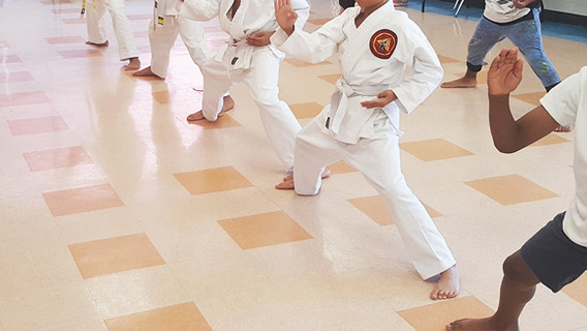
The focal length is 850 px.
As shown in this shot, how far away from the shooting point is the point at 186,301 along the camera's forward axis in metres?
2.70

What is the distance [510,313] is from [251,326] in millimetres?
752

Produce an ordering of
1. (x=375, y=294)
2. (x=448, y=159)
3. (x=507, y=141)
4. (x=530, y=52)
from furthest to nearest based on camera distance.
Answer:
(x=530, y=52) > (x=448, y=159) > (x=375, y=294) > (x=507, y=141)

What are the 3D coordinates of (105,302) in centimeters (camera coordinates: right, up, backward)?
(-58, -42, -269)

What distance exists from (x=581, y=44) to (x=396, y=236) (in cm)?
453

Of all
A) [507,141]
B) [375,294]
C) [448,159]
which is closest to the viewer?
[507,141]

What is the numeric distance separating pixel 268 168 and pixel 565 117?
214cm

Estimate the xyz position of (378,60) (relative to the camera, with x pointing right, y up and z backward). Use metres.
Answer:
(0.29, 0.36, -2.86)

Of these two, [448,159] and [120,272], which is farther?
[448,159]

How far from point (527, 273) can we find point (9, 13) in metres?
6.95

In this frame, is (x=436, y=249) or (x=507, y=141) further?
(x=436, y=249)

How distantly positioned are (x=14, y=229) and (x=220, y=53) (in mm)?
1456

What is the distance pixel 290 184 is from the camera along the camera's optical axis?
12.0 feet

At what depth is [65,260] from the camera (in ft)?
9.80

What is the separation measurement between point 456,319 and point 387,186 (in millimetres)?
498

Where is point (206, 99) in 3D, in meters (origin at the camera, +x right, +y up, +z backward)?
(-0.46, 0.35, -4.54)

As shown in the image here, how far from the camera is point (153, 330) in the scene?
2.53 metres

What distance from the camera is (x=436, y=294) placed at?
272 cm

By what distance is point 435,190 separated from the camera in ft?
12.1

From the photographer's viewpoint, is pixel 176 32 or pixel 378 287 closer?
pixel 378 287

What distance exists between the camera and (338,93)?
2997 millimetres

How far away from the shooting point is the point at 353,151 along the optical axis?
2.94 meters

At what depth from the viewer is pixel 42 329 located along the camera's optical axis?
253cm
